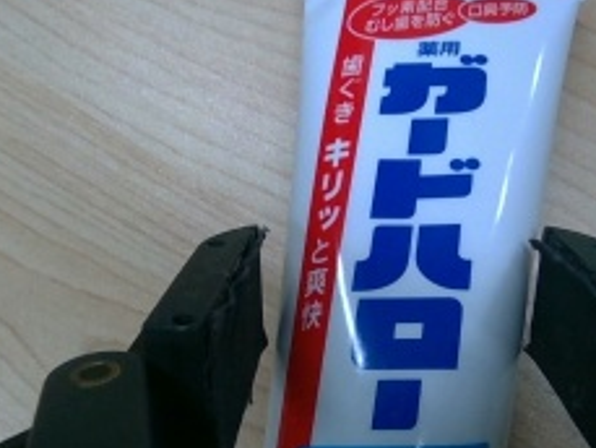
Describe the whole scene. A white tube with large blue Japanese lettering and a red stripe lies on a pale wood-grain surface. The dark jaws of a gripper are on either side of it.
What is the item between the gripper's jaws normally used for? It is normally used for cleaning teeth.
Checking: how far is the spot at (545, 261) from my camera right now? 8.6 cm.
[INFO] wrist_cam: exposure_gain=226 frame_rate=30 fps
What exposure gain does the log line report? The log line reports an exposure gain of 226.
Pick the farther one: the toothpaste tube near (412, 243) or the spot at (97, 181). The spot at (97, 181).
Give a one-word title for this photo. Toothpaste
